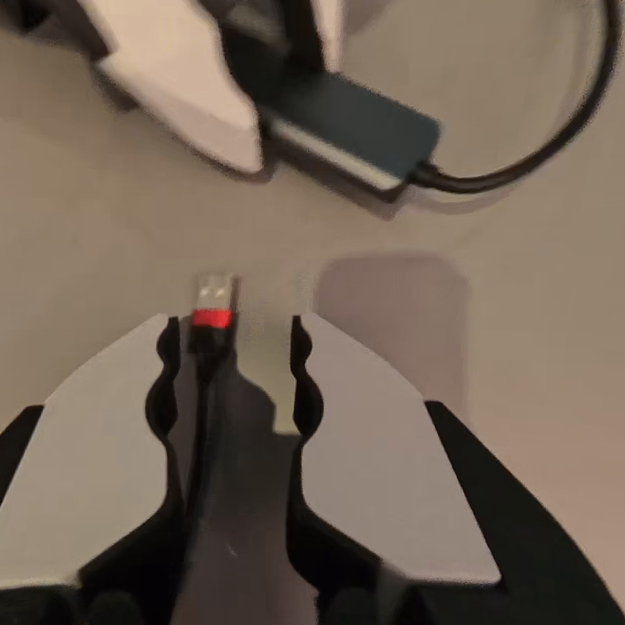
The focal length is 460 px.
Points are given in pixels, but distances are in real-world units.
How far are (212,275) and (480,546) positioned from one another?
112mm

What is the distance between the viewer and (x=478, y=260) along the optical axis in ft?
0.54

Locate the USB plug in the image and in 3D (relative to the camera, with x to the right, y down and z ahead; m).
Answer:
(214, 299), at (-0.034, -0.003, 0.151)

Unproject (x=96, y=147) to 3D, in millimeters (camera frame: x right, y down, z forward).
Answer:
(-82, -61, 167)

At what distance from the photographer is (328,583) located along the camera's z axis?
71 millimetres

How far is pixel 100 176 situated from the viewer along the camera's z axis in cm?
16.5

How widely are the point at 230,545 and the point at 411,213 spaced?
124 mm

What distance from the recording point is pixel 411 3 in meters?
0.18

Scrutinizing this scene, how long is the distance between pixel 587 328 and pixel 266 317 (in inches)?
3.94

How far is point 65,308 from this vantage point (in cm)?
15.4

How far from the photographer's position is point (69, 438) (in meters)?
0.08

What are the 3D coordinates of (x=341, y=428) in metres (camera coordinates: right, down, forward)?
(0.005, 0.023, 0.089)

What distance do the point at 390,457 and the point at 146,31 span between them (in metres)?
0.11

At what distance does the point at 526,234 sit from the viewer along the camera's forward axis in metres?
0.17

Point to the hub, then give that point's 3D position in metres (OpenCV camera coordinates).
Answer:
(352, 135), at (0.009, -0.049, 0.139)

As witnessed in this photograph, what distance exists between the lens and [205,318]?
14.7 centimetres
